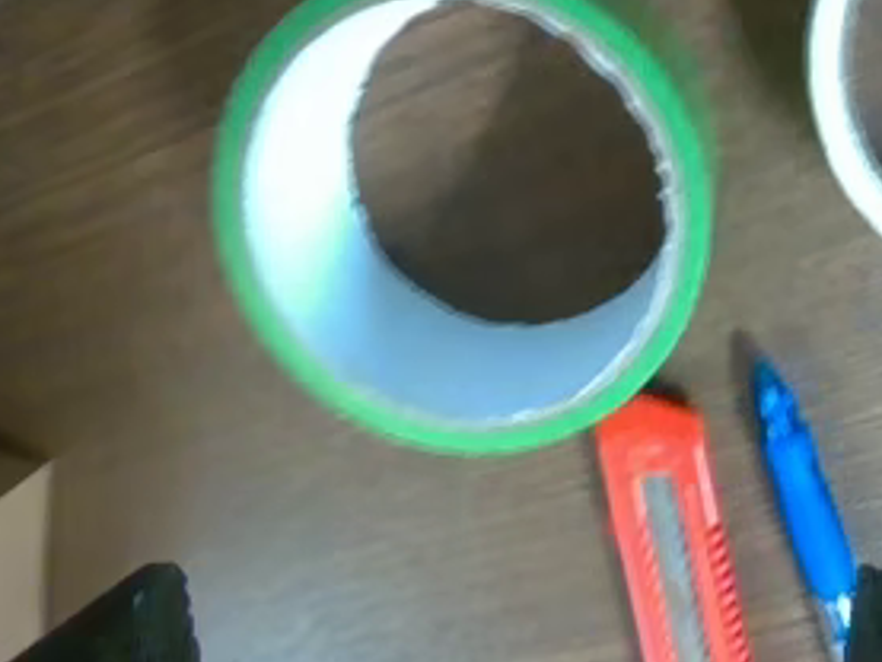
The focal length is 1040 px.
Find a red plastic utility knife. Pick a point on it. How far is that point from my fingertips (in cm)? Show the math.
Where the fingertips would meet: at (526, 618), depth ≈ 9.5 cm
Red plastic utility knife: at (660, 507), depth ≈ 23.6 cm
Forward = object depth − fingertip depth = 23.6 − 9.5 = 14.1 cm
Right of the fingertips ≈ 3.0 cm
Down from the fingertips ≈ 2.7 cm
Straight-line distance = √(forward² + right² + down²) = √(14.1² + 3.0² + 2.7²) = 14.7 cm
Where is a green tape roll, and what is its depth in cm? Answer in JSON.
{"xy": [463, 383], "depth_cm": 20.5}
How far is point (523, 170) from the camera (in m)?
0.227
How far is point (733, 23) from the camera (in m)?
0.210
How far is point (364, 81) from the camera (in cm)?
22.8
